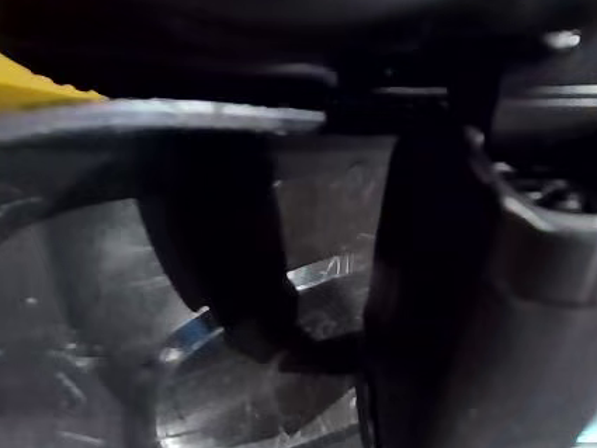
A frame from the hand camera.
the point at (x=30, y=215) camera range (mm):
74
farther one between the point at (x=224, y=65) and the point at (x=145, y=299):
point at (x=145, y=299)
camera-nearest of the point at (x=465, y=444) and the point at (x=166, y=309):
point at (x=465, y=444)
